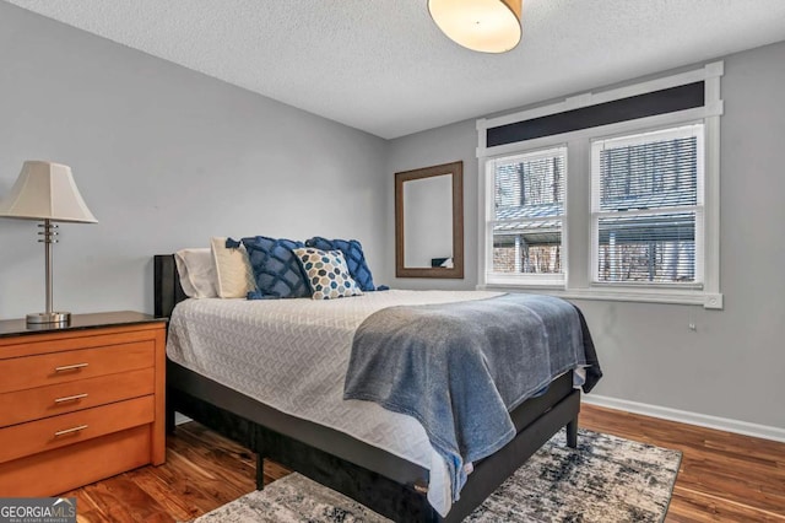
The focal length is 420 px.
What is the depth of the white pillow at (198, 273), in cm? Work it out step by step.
Endpoints: (196, 247), (196, 299)
Real span ≈ 33.2 cm
Apparent span = 299 - 247 = 52 px
Depth = focal length · real span / apparent span = 420 · 33.2 / 52 = 268.2 cm
